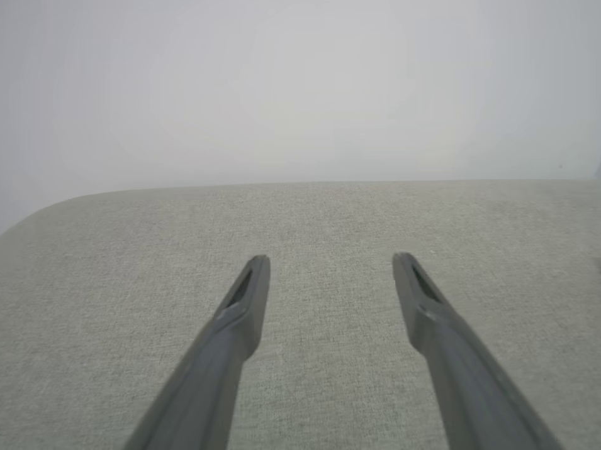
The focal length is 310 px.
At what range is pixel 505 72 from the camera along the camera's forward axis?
0.495 m

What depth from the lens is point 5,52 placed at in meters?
0.438

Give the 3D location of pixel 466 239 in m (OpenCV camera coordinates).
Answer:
(0.163, 0.014, 0.290)

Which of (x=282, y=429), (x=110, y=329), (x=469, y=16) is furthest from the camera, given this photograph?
(x=469, y=16)

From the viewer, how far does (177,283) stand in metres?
0.268

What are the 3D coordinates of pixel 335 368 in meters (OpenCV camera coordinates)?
(0.022, 0.091, 0.197)

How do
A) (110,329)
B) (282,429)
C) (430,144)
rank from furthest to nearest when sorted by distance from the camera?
(430,144) > (110,329) > (282,429)

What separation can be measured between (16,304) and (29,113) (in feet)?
1.211

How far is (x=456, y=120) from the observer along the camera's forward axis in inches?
21.35

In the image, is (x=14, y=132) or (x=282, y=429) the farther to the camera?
(x=14, y=132)

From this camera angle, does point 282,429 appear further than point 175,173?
No

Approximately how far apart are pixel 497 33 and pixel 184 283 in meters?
0.580

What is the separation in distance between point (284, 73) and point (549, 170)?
60.2cm

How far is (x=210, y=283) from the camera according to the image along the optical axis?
0.264 meters

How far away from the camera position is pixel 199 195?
403 millimetres

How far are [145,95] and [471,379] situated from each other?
1.828 ft

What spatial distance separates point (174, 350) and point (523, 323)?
0.247 meters

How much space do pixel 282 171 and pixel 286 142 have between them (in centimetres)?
5.6

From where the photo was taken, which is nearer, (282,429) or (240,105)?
(282,429)

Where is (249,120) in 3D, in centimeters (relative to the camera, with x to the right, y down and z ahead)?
(-8.4, -17.5, 52.0)

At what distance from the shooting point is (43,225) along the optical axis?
37.9 centimetres

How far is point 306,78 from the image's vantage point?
0.487 metres

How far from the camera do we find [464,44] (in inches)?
18.28
